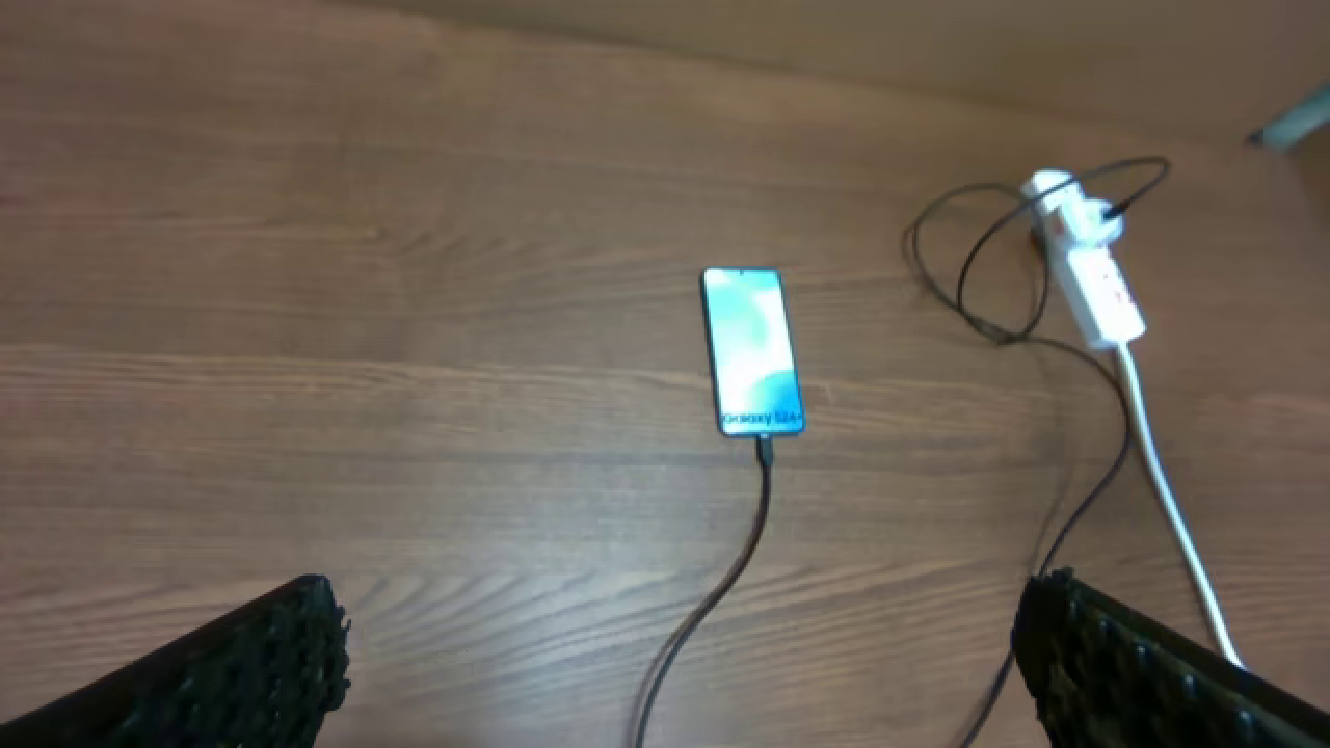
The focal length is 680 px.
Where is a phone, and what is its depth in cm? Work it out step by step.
Position in the image: (755, 377)
Endpoints: (711, 356), (790, 346)
Apparent size = √((790 − 711)² + (356 − 346)²) = 80 px
Real size ≈ 7.3 cm
Distance = focal length × real size / apparent size = 680 × 7.3 / 80 = 62.0 cm
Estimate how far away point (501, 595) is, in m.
0.48
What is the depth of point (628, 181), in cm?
64.0
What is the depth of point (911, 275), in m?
0.68
